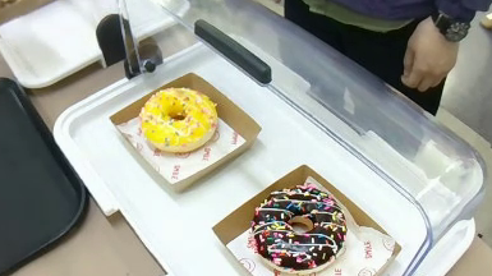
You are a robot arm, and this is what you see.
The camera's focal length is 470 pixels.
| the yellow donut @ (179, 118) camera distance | 585 mm. |
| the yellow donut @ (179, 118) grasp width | 92 mm. |
